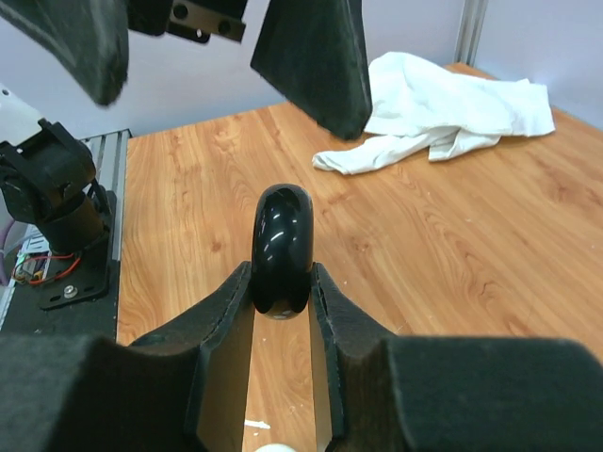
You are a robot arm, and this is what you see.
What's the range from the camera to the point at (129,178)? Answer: 57.4 centimetres
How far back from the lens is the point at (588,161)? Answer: 49.8 centimetres
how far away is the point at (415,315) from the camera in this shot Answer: 34.9 centimetres
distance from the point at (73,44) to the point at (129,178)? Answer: 54.3 centimetres
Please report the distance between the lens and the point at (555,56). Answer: 62.1 centimetres
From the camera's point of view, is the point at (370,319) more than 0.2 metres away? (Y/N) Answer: N
